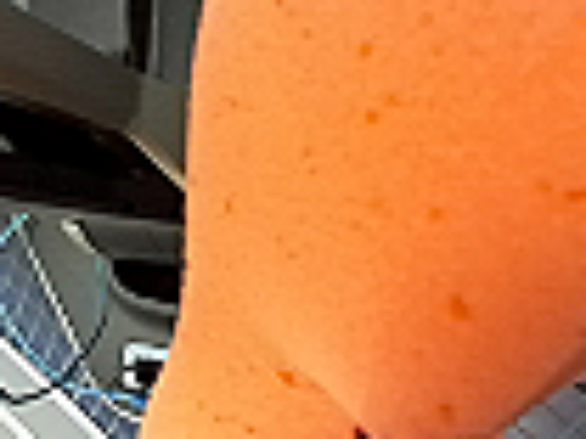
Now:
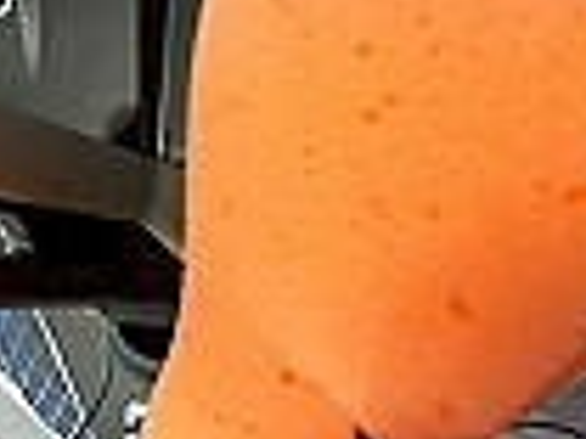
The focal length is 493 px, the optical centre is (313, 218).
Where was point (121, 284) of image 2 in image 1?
[107, 192]
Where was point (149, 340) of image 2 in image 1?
[142, 277]
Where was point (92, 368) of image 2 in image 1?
[87, 307]
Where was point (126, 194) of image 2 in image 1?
[109, 99]
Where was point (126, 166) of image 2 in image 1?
[109, 72]
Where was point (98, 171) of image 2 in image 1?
[81, 72]
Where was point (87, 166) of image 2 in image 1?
[69, 65]
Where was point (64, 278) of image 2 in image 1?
[50, 178]
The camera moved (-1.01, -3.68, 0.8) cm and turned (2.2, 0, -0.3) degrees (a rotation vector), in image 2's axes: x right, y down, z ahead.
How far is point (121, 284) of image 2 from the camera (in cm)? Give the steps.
Same point in image 1: (107, 192)
Lens distortion: small
Corrected for the turn = (107, 192) rotated by (-2.2, 0, 0.3) degrees = (107, 210)
Disparity in y = 210 - 284 = -74 px
Pixels from centre = 210 - 218 = -8 px
Depth = (focal length * move down - pixels from centre * move ahead) / disparity = (493 * (-3.68) - (-8) * 0.8) / (-74) = (-1814.24 - (-6.4)) / (-74) = -1807.84 / (-74) = 24.4 cm
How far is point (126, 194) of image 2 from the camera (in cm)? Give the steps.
Same point in image 1: (109, 99)
Lens distortion: small
Corrected for the turn = (109, 99) rotated by (-2.2, 0, 0.3) degrees = (111, 118)
Disparity in y = 118 - 194 = -76 px
Pixels from centre = 118 - 218 = -100 px
Depth = (focal length * move down - pixels from centre * move ahead) / disparity = (493 * (-3.68) - (-100) * 0.8) / (-76) = (-1814.24 - (-80)) / (-76) = -1734.24 / (-76) = 22.8 cm
